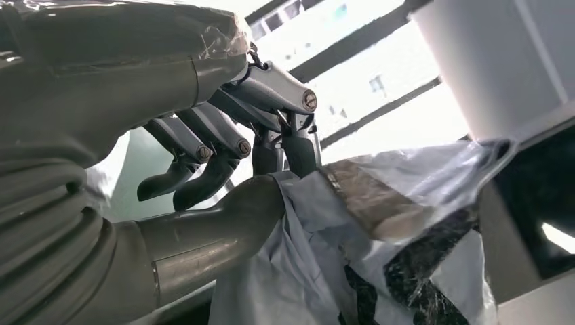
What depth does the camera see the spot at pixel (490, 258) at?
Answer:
approx. 29.2 centimetres
